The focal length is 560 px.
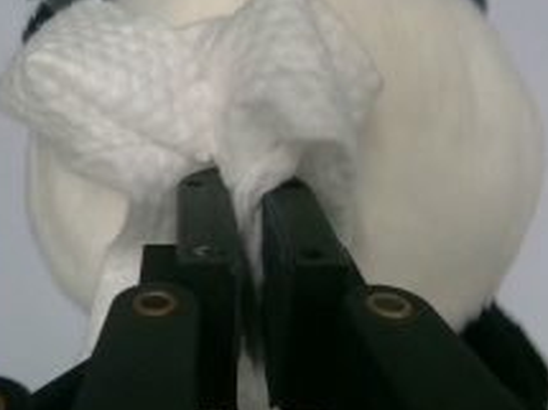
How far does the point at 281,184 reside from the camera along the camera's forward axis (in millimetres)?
99

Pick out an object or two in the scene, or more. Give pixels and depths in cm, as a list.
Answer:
- white wipe (192, 90): 10.4 cm
- plush panda (437, 110): 11.2 cm

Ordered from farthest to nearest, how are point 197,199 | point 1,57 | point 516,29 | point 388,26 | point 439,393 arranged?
point 516,29 → point 1,57 → point 388,26 → point 197,199 → point 439,393

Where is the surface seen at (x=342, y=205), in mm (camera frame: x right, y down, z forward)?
(12, 0, 103)

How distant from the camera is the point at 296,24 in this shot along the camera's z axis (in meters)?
0.097

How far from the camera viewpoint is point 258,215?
0.320ft

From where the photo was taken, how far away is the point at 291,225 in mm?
85

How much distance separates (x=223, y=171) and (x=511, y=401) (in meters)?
0.060

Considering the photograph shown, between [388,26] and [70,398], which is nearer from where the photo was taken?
[70,398]

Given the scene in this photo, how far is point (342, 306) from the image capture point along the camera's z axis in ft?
0.240

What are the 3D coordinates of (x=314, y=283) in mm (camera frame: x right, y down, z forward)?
(5, 10, 76)

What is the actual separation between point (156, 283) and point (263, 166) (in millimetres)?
33

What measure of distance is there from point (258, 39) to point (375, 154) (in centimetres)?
3.3

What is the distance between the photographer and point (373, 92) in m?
0.106

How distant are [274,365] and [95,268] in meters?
0.049

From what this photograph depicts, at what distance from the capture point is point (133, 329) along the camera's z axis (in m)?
0.064

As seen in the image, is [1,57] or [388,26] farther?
[1,57]

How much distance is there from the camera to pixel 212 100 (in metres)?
0.104
